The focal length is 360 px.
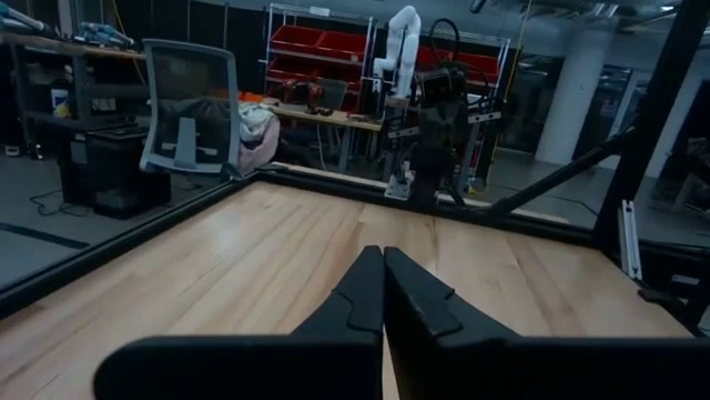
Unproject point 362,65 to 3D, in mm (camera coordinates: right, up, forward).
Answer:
(42, 1333, 3446)

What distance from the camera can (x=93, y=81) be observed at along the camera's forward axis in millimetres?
3006

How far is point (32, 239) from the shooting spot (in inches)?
72.98

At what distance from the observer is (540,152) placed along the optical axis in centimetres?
444.7

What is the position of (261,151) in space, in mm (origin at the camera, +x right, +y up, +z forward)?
(-543, 293, 2020)

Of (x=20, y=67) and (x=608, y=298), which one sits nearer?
(x=608, y=298)

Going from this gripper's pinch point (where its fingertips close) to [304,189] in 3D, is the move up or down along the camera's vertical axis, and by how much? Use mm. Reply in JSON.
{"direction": "up", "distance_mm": 51}

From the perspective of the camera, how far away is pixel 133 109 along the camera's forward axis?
318.8 centimetres

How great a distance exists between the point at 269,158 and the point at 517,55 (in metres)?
3.32

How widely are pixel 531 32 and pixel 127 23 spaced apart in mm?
4480

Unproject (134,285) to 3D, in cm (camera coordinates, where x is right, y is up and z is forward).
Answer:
(-24.2, -8.8, 38.7)

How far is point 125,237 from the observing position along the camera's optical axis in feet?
1.47

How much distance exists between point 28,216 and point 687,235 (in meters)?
5.23

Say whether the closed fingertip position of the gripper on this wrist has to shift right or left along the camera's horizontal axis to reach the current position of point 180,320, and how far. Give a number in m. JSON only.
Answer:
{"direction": "left", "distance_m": 0.183}

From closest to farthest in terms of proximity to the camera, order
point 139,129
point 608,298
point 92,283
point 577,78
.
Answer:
point 92,283 < point 608,298 < point 139,129 < point 577,78

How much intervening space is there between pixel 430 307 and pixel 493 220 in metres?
0.71

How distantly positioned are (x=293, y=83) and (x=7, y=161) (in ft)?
7.69

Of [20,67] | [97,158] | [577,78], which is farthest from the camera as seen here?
[577,78]

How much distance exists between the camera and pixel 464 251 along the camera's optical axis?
1.957ft

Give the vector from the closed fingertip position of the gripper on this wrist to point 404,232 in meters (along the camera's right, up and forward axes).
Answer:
(0.072, -0.032, 0.527)

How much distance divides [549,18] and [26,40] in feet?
16.17

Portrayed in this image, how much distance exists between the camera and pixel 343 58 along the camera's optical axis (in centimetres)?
350.1

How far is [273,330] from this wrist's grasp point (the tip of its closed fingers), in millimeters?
281

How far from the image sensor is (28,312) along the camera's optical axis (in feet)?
1.07

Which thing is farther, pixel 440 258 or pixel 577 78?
pixel 577 78

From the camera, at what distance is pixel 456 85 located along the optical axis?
572 mm
